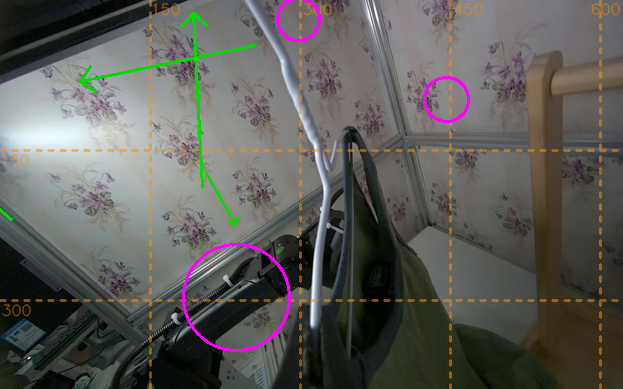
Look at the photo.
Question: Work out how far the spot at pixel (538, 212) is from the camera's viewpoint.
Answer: ~331 millimetres

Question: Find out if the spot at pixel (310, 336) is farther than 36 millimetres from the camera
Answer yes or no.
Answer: yes

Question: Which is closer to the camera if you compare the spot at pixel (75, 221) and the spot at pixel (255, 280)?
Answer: the spot at pixel (255, 280)

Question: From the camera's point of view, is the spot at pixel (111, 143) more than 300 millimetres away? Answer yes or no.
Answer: yes

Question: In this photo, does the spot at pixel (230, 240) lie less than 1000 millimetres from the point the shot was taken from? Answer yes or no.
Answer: yes

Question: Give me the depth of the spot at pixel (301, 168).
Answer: ~717 millimetres

